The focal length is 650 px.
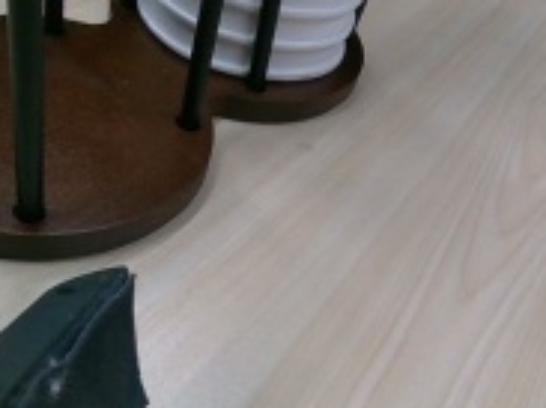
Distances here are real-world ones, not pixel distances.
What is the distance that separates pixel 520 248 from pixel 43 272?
0.551 feet

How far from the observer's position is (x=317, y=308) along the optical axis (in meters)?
0.196

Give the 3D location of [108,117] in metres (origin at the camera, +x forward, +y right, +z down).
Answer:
(0.216, -0.053, -0.028)

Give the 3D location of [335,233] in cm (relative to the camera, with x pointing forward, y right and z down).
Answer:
(22.1, 2.2, 1.0)

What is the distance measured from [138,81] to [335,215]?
0.272 feet

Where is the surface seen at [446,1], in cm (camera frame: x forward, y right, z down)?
(38.3, 10.1, -11.8)

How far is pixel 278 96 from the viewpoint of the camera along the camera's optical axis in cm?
25.0

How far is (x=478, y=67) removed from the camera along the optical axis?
1.104 ft

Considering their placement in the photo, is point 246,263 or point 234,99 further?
point 234,99

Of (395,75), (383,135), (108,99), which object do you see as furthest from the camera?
(395,75)

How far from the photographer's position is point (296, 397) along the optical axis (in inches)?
6.78

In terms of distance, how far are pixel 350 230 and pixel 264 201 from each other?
32 mm

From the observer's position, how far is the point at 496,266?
23.0cm

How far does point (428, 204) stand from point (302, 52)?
7.4 centimetres

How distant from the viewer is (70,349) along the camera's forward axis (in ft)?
0.252

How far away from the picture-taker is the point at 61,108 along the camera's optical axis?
0.702ft

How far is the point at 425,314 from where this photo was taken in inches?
8.07

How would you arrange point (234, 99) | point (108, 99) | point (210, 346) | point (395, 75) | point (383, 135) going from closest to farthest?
point (210, 346) → point (108, 99) → point (234, 99) → point (383, 135) → point (395, 75)

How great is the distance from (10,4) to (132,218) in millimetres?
72

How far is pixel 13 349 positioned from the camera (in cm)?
7.5

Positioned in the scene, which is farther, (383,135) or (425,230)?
(383,135)

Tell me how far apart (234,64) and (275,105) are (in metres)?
0.021
